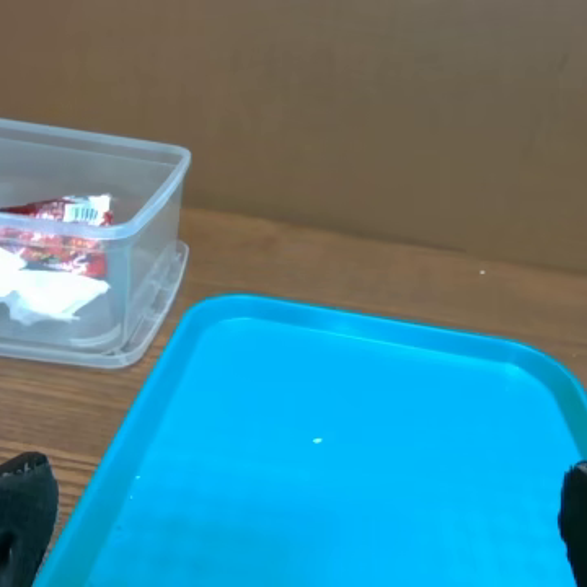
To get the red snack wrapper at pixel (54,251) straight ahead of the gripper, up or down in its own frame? down
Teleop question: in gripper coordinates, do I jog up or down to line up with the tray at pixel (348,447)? down
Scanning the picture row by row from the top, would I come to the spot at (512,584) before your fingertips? no
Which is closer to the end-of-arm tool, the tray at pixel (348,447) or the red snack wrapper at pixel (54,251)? the tray
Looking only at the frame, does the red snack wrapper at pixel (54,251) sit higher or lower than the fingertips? higher
